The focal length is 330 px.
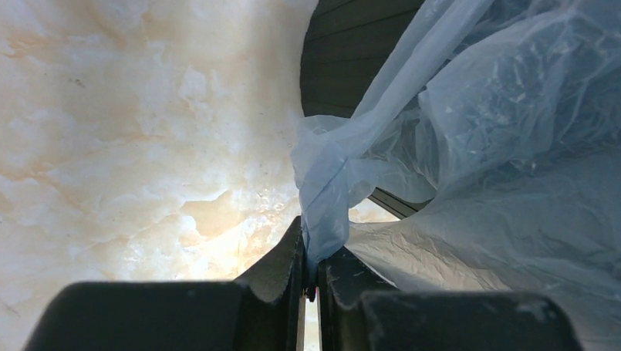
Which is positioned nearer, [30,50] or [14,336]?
[30,50]

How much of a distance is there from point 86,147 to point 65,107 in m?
0.021

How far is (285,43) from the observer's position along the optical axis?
203 millimetres

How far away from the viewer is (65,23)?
15.3 cm

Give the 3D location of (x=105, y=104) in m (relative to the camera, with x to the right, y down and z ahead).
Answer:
(-0.104, -0.036, 0.168)

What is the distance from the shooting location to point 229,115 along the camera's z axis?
19.9cm

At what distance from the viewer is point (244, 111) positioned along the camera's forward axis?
202 millimetres

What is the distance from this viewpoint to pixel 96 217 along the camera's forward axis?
17.9cm

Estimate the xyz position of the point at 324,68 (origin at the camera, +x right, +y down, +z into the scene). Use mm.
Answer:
(8, -62, 192)

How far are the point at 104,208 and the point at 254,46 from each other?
0.124 m

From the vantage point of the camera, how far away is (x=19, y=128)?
0.155 m

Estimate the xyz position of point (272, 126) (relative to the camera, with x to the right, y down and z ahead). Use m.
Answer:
(-0.024, -0.031, 0.213)

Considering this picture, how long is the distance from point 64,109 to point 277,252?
0.138 meters

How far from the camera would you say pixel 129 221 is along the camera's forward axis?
0.616 feet

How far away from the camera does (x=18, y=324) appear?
0.175 metres

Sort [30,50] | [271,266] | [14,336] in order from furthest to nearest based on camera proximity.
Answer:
[14,336]
[30,50]
[271,266]

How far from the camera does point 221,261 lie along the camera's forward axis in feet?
0.722

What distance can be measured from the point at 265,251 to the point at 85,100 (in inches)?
5.52

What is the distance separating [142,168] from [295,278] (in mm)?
139

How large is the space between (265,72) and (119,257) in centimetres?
13.8

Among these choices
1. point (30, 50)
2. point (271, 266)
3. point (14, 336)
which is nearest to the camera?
point (271, 266)

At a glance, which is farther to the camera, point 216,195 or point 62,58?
point 216,195

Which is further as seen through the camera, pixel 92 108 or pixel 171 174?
pixel 171 174
